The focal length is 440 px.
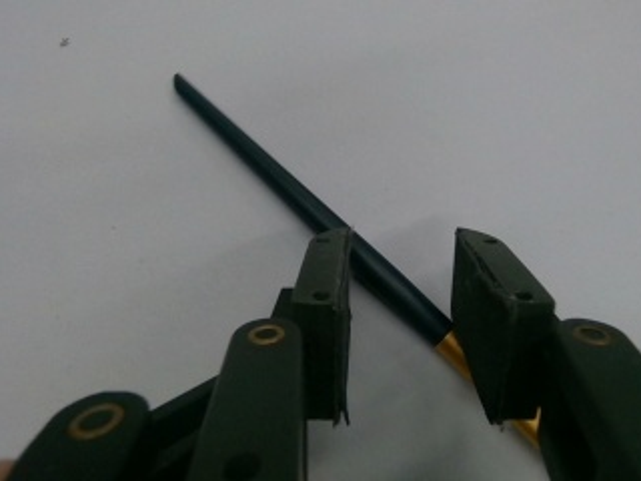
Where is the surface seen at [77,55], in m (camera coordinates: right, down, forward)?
(-0.079, -0.060, 0.148)

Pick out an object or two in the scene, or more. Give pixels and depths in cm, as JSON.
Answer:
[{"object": "thin dark brush", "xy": [313, 211], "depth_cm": 12.2}]

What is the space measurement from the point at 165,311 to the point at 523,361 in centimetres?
8.5

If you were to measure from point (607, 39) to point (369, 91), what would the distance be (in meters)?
0.096

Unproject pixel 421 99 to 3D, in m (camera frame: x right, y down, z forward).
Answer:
(0.034, -0.047, 0.142)

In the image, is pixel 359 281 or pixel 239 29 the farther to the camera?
pixel 239 29

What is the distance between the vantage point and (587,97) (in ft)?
0.468

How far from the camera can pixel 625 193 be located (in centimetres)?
12.7

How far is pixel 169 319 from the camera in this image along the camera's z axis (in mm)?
112

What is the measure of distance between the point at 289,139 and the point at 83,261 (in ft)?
0.216

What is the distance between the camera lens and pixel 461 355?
4.13 inches

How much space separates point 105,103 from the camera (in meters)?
0.140

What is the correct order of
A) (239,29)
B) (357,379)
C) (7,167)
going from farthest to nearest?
(239,29), (7,167), (357,379)

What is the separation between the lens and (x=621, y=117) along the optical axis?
0.457ft

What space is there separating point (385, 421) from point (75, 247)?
0.092 meters

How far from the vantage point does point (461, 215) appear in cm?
12.4

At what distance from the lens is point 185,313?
0.113 m

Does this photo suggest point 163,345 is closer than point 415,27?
Yes
